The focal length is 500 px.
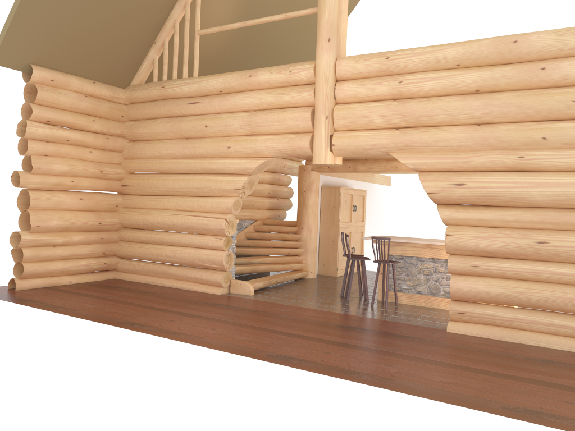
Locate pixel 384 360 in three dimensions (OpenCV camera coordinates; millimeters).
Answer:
(1181, 1759, 6034)

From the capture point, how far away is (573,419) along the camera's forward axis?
4.49 metres

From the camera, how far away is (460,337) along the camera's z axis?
7297mm

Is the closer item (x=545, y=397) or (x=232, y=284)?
(x=545, y=397)

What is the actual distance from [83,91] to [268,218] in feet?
18.3

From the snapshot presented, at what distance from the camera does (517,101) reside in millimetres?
7202

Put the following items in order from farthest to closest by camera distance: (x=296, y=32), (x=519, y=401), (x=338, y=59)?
(x=296, y=32) > (x=338, y=59) > (x=519, y=401)

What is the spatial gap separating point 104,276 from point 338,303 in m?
5.42

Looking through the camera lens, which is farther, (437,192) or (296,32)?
(296,32)

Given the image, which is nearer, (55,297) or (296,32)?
(55,297)

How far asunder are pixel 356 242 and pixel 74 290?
7.74 metres

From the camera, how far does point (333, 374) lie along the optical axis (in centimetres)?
547

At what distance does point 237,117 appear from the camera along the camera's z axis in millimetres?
9818

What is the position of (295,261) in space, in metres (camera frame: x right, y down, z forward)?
(0.19, 1.17, 12.62)

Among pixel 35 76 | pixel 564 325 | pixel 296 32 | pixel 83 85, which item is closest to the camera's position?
pixel 564 325

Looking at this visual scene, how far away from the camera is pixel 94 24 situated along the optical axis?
9907mm

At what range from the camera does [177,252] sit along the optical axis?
10.6 metres

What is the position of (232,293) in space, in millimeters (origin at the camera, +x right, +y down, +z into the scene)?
(-1128, 1598, 10157)

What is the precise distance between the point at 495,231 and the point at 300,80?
4.34 meters

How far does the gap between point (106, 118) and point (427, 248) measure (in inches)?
294

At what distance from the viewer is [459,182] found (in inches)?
298

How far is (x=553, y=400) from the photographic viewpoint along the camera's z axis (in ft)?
16.2

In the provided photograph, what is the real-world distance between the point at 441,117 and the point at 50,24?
7304 millimetres
